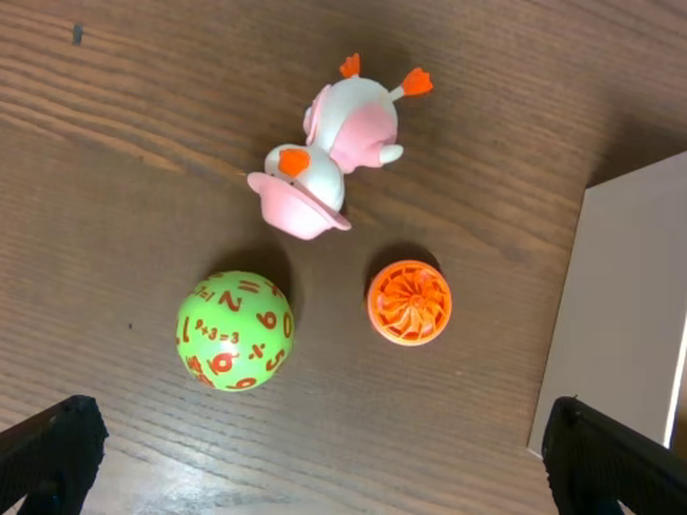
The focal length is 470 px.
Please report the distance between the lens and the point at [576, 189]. About 33.6 cm.
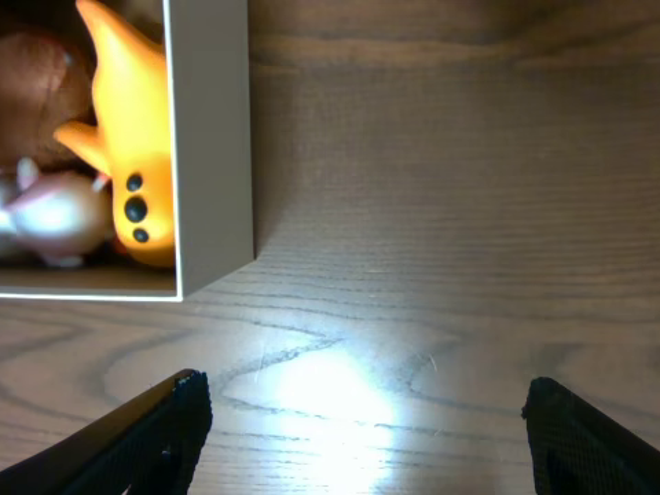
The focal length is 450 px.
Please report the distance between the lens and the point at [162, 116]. About 24.9 cm.
